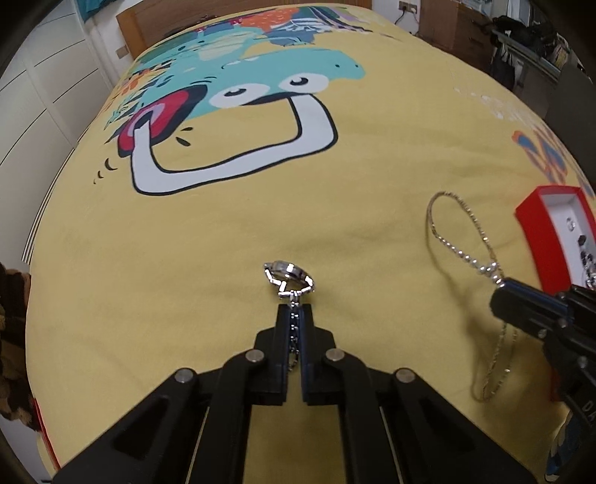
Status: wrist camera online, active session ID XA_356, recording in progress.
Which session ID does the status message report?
XA_356
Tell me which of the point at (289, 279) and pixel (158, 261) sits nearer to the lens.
The point at (289, 279).
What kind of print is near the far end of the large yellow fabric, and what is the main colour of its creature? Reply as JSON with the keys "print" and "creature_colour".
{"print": "cartoon", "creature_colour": "teal"}
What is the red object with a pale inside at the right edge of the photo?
It is an open box with small shiny items inside.
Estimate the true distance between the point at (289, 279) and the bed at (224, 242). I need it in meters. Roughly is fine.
0.06 m.
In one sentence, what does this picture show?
Black gripper jaws hold a piece of silvery jewellery over a bed with a yellow cartoon-print cover, while another dark gripper at the right holds a thin beaded chain near a red box.
